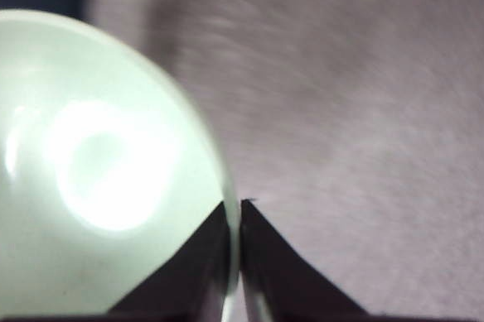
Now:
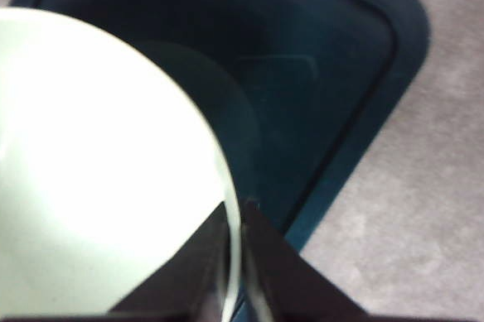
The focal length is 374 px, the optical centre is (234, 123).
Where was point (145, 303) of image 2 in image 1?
on the gripper
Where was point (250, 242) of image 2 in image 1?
on the gripper
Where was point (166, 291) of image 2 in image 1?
on the gripper
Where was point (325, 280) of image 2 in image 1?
on the gripper
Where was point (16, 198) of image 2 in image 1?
out of view
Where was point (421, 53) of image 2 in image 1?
out of view
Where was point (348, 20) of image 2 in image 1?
out of view
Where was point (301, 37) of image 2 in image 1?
out of view
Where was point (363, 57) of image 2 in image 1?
out of view
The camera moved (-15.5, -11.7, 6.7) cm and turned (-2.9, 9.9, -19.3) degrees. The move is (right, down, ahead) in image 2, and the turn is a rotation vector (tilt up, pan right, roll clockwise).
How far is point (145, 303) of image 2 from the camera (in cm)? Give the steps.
In image 1: it moves with the camera, so can't triangulate
Estimated depth ≈ 7.0 cm
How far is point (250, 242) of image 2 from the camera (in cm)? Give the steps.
In image 1: it moves with the camera, so can't triangulate
Estimated depth ≈ 9.6 cm
